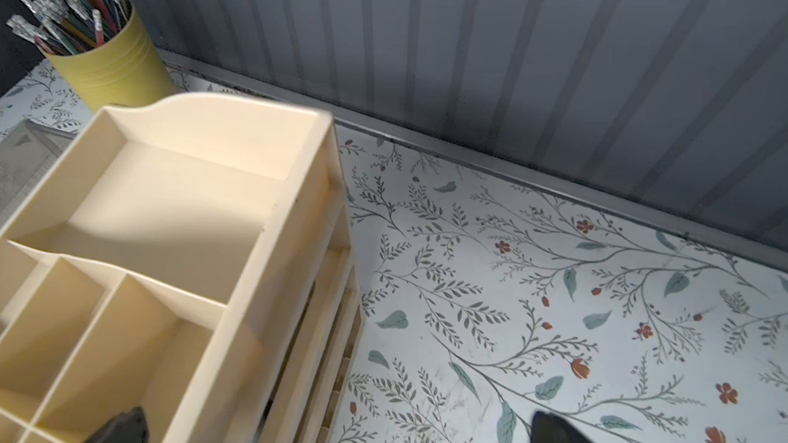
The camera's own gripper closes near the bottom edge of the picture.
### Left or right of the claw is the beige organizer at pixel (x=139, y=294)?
left

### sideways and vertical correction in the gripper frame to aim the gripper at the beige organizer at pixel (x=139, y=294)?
10.1 cm to the left, then 3.8 cm down

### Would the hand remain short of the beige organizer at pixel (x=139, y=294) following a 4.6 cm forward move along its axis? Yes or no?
Yes

